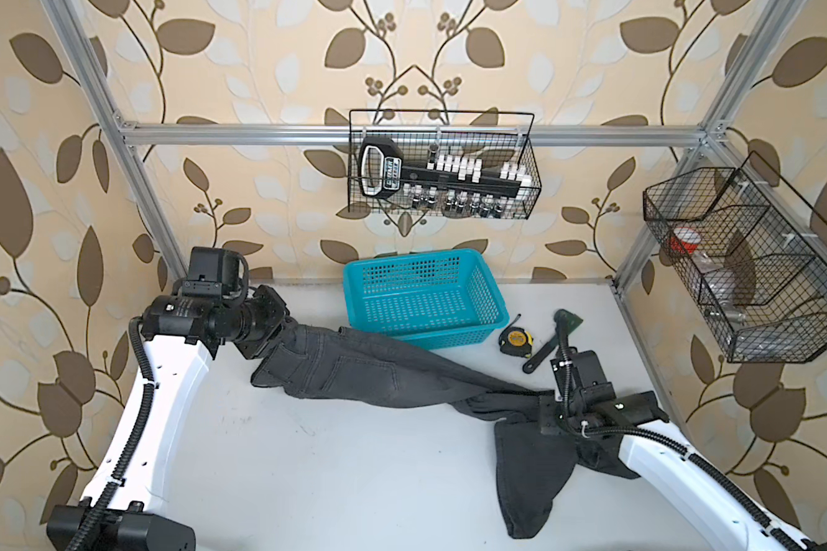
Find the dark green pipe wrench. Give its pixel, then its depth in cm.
(568, 320), 112.9 cm
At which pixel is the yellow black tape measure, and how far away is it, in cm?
(515, 341), 106.6 cm
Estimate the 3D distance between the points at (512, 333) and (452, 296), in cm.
19.9
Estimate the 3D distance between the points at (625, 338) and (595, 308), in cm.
10.3
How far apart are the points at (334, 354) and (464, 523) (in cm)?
40.1
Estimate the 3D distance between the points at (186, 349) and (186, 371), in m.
0.027
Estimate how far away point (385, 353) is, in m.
0.842
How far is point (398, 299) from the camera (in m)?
1.197
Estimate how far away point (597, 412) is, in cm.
59.3
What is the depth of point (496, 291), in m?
1.069
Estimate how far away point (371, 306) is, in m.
1.180
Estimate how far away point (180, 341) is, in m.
0.492
